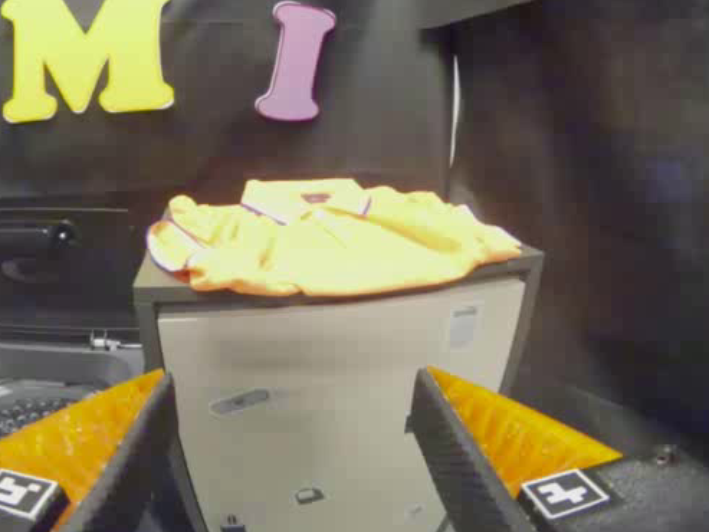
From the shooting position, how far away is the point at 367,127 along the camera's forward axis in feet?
3.362

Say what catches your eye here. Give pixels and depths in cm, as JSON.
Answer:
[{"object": "yellow garment", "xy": [327, 237], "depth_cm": 48.4}, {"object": "pale cabinet", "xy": [340, 436], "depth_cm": 45.5}, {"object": "top-loading washing machine", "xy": [2, 393], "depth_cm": 59.3}]

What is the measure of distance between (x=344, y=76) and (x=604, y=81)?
57.6cm

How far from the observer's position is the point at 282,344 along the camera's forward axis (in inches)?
15.31

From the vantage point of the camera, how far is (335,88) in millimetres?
977

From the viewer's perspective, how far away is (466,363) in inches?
17.88

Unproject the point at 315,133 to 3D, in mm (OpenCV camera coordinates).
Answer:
(-83, -337, 1003)

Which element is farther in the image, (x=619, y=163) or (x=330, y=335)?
(x=619, y=163)

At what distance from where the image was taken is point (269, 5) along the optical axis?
2.763 ft

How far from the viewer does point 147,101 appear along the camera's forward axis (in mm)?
823

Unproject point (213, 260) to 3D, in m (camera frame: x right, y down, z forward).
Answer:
(-0.112, -0.003, 0.364)

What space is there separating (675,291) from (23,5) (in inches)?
51.97

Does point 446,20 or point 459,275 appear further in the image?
point 446,20

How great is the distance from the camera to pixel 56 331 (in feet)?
2.082

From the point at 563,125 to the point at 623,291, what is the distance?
34.2cm

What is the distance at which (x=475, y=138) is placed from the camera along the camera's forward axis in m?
0.990

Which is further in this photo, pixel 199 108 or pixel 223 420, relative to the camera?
pixel 199 108

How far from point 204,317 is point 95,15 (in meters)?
0.801
